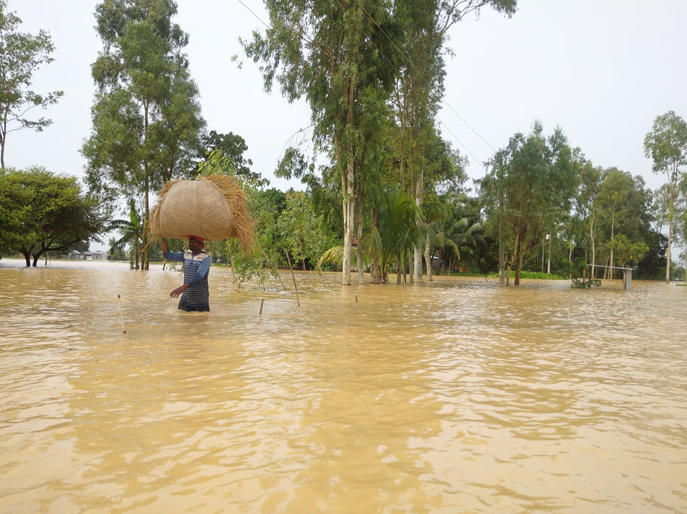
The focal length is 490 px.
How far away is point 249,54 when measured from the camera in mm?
20251

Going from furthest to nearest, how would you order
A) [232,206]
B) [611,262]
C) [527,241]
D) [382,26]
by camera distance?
[611,262] > [527,241] > [382,26] > [232,206]

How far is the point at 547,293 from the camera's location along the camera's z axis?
819 inches

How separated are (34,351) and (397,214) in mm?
16717

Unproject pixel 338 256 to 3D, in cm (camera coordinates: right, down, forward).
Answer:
(-32, -4, 2777)

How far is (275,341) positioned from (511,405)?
11.7ft

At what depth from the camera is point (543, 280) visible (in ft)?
138

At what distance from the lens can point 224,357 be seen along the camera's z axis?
5491mm

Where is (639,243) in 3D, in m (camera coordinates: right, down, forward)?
(29.29, -1.36, 48.73)

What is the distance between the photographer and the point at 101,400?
3.77 m

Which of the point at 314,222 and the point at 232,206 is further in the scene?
the point at 314,222

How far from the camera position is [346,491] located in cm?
245

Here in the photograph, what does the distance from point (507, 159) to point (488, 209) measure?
3.17 meters

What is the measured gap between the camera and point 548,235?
147 ft

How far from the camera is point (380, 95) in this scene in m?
20.5

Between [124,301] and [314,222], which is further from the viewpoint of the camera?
[314,222]

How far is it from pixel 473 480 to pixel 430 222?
31983 mm

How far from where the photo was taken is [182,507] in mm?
2255

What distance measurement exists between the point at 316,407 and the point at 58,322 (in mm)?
5863

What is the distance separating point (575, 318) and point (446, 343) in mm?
5240

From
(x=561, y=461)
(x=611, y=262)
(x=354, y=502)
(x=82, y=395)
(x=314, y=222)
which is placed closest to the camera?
(x=354, y=502)

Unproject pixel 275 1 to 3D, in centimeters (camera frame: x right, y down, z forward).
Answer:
(-283, -1064, 2019)

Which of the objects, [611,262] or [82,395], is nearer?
[82,395]
